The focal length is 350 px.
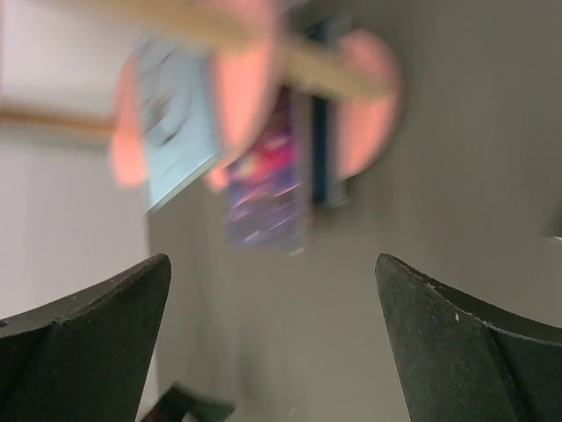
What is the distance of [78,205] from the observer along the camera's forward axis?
879 millimetres

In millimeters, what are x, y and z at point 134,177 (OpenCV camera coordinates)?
(-200, -50, 470)

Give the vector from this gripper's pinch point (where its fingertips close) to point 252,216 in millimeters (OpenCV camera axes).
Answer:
(-31, -17, 276)

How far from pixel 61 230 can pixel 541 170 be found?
949 mm

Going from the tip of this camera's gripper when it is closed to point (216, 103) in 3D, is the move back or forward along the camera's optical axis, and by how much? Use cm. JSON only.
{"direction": "forward", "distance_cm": 13.9}

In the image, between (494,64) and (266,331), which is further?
(266,331)

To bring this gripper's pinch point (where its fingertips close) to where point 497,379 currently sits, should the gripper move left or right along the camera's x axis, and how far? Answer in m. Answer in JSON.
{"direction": "right", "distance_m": 0.047}

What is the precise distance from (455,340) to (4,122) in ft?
1.79

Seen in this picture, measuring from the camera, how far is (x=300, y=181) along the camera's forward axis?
14.27 inches

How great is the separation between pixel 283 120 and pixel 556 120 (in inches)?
9.63

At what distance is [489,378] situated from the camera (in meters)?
0.07

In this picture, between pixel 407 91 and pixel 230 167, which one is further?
pixel 230 167

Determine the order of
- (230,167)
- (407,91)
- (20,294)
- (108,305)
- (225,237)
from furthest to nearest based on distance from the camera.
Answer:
1. (20,294)
2. (225,237)
3. (230,167)
4. (407,91)
5. (108,305)

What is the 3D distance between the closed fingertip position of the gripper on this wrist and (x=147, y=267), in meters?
0.05

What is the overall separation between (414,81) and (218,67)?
21.2 centimetres

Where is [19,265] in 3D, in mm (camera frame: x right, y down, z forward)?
(-599, 119, 780)

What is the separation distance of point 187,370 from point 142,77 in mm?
639

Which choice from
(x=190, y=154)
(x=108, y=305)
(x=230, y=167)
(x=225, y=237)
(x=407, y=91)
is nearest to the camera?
(x=108, y=305)

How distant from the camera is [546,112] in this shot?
0.28 m

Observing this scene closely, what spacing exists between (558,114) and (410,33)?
0.561 ft

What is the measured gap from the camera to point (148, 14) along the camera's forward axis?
206 millimetres

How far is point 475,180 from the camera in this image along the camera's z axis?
1.049 feet

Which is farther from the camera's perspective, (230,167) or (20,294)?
(20,294)

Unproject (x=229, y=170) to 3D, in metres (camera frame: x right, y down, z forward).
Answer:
(-0.069, -0.059, 0.465)

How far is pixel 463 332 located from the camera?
0.262 ft

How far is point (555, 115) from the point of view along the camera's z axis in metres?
0.27

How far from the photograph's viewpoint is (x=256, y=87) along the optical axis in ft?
0.85
